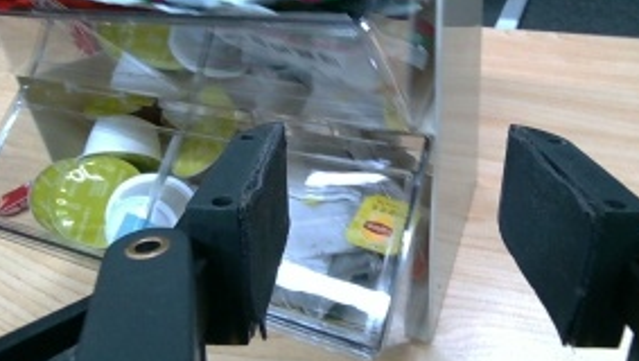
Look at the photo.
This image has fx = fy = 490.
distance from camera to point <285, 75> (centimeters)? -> 18.4 cm
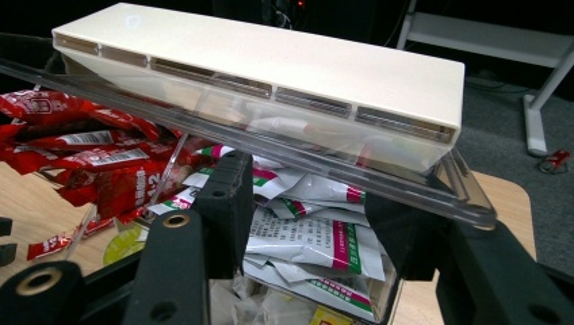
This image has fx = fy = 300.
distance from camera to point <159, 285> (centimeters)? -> 5.1 cm
